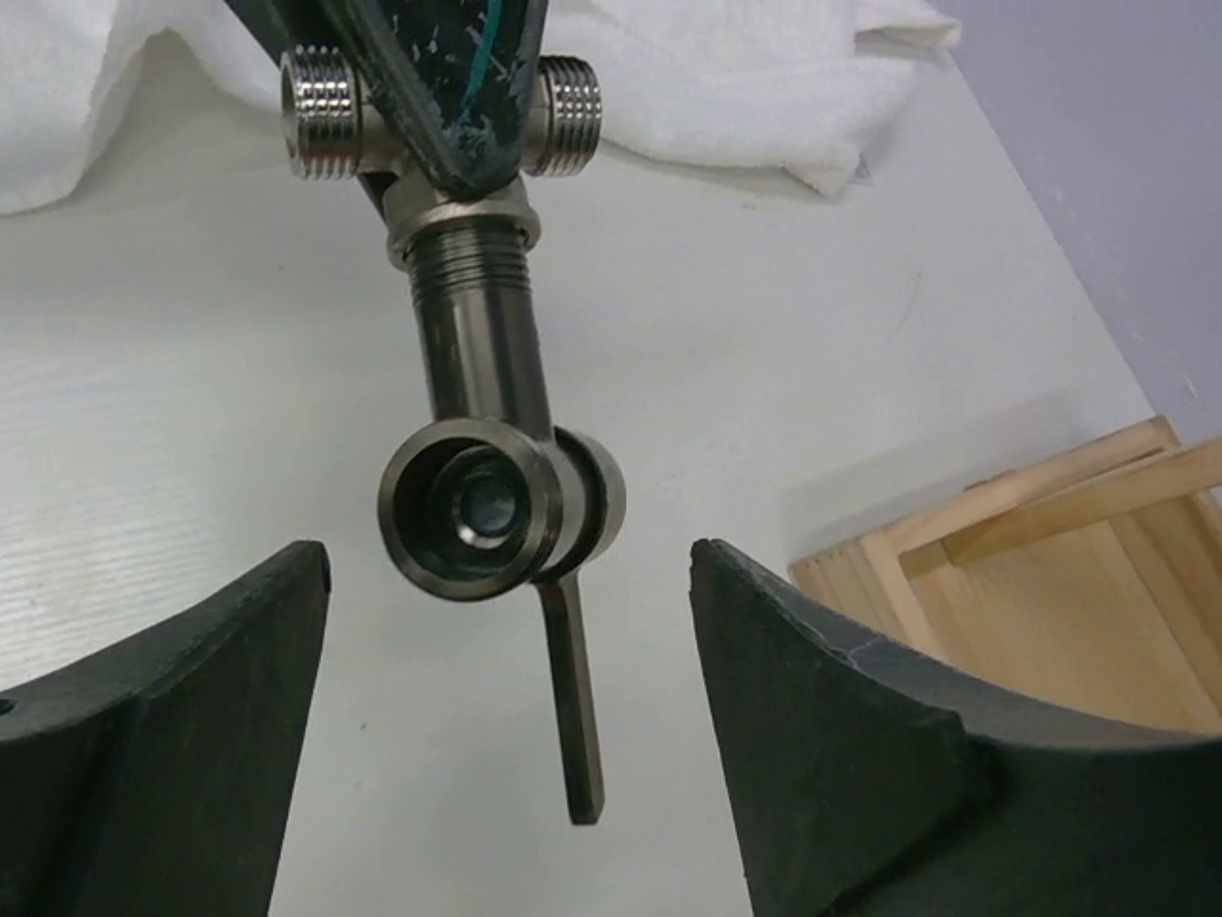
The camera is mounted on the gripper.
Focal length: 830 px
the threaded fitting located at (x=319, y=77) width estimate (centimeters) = 1.2
